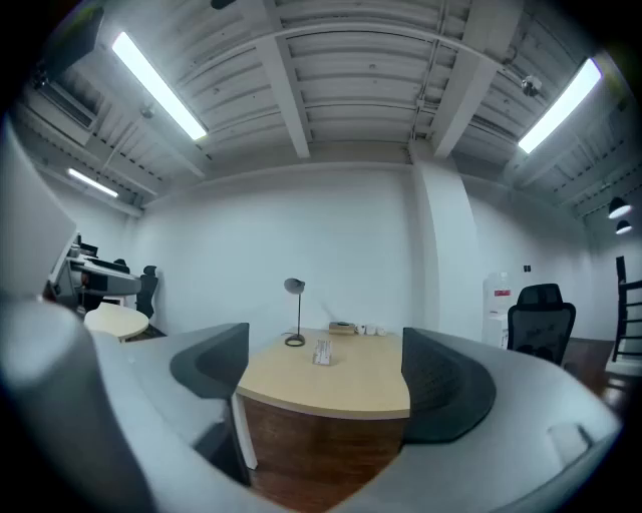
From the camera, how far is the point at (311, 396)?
0.4m

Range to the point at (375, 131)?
1.5m

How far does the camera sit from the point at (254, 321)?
1.5m

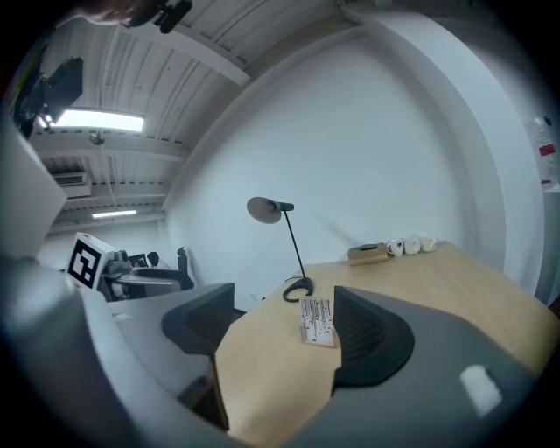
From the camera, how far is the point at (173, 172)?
2.5m

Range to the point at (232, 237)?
1.5m

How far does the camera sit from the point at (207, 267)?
2.0m

